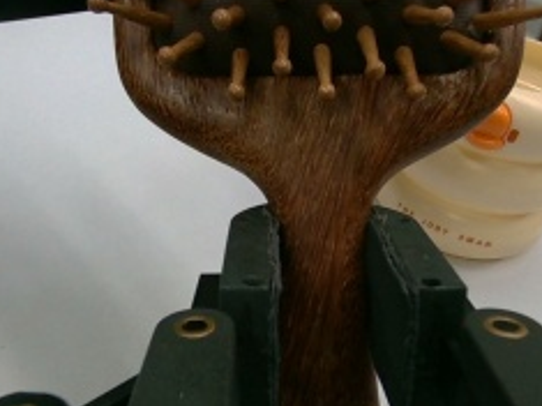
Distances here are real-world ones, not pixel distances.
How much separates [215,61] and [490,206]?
0.197 m

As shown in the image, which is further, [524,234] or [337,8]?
[524,234]

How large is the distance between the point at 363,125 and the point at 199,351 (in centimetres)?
5.2

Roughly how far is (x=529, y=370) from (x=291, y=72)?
0.204 feet

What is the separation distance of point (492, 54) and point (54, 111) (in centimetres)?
32.4

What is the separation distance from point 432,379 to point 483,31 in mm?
63

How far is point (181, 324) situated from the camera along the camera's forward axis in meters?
0.071

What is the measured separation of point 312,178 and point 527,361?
47 mm

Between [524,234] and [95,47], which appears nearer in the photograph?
[524,234]

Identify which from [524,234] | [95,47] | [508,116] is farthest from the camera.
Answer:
[95,47]

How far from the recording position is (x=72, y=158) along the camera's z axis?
1.023 feet

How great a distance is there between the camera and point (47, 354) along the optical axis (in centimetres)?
20.4

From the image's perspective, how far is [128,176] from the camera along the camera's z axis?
303 millimetres

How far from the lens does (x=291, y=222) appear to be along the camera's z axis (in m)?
0.094

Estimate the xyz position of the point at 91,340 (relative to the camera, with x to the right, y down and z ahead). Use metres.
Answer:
(-0.076, 0.058, 0.212)

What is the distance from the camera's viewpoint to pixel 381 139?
9.4 centimetres

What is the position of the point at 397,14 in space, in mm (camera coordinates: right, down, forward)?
(23, -34, 91)

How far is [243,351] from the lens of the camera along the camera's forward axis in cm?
7.4

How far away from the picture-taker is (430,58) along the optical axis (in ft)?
0.308

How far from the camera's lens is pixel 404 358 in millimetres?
76

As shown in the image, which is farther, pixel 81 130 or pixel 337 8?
pixel 81 130

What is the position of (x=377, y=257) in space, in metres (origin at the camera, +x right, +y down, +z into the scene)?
(0.019, 0.010, 0.088)

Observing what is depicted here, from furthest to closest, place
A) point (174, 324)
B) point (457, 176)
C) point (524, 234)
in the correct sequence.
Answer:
point (524, 234) > point (457, 176) > point (174, 324)
